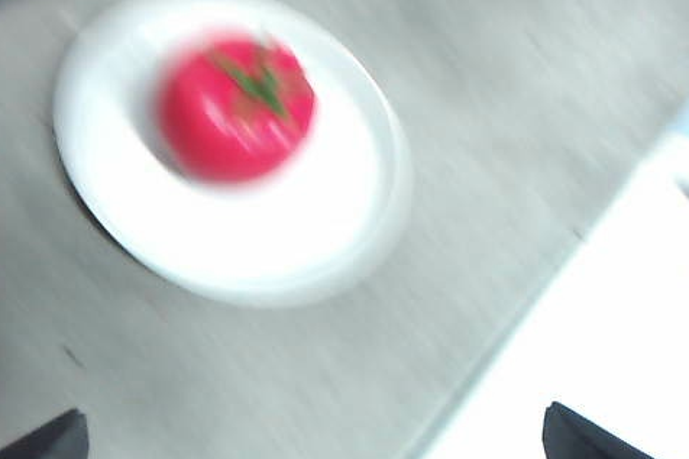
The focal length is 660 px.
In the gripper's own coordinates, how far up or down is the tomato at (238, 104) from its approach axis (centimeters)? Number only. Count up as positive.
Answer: 3.4
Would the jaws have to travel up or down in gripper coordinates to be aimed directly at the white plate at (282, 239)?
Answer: down
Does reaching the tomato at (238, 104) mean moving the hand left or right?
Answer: left
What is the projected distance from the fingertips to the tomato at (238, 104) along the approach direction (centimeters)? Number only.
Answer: 20.5
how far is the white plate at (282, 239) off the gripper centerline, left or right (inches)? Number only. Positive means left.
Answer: 0.8
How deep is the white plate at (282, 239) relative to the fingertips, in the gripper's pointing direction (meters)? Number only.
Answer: 0.231
